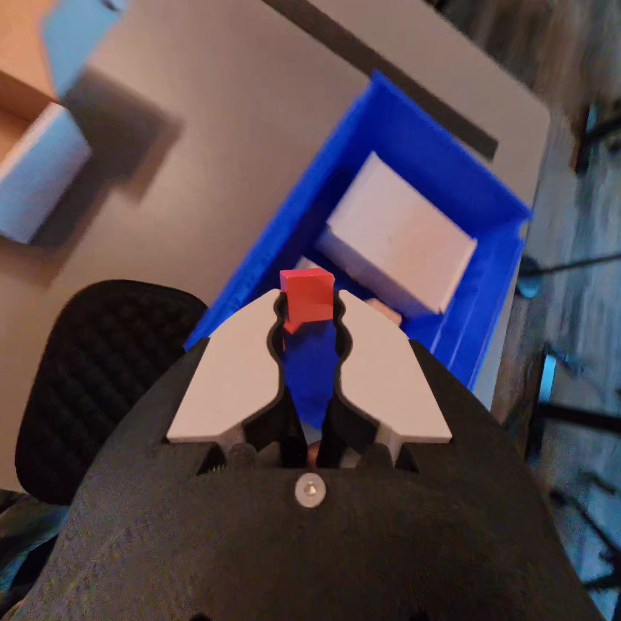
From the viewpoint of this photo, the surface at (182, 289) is 258 millimetres away.
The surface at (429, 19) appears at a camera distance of 407 millimetres.
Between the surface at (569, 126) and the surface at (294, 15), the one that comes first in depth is the surface at (294, 15).
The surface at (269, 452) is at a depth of 249 millimetres.
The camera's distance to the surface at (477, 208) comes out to 290 millimetres.
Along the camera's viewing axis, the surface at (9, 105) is 222 millimetres out.
